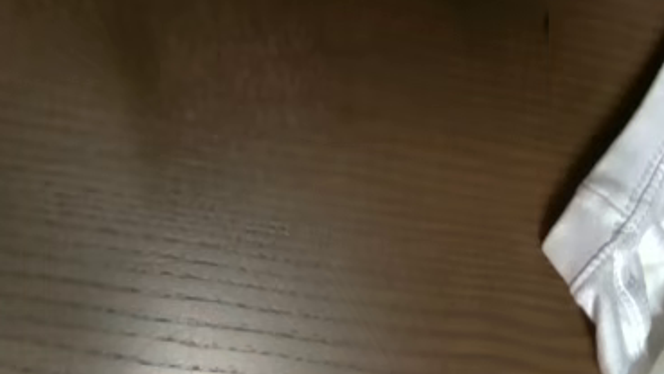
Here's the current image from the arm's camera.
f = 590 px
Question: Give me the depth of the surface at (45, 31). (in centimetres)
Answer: ~16.5 centimetres

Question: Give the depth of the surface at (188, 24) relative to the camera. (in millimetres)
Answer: ~171 millimetres

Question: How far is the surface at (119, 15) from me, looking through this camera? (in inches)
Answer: ~6.6 inches

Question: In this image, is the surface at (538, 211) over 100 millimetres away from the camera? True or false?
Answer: True

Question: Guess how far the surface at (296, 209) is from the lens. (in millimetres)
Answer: ~187 millimetres

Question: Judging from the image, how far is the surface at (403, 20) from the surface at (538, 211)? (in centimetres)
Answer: ~8.0 centimetres

